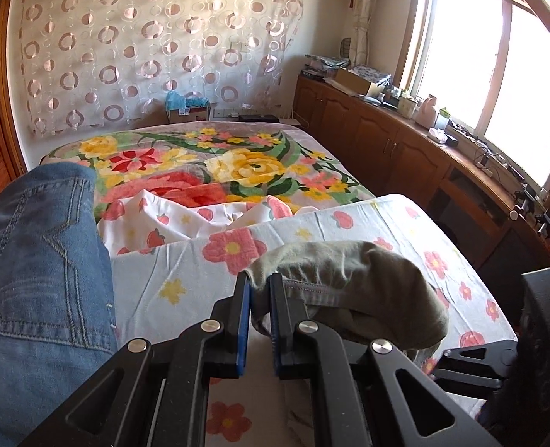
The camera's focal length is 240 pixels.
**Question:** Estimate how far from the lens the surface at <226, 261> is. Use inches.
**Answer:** 9.5

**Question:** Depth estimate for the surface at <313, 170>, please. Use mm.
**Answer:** 954

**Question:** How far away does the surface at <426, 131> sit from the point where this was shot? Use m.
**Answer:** 1.181

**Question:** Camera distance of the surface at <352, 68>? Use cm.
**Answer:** 151.4

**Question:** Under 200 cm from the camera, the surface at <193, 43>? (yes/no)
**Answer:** yes

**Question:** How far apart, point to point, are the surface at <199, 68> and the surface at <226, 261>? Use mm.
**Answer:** 1730

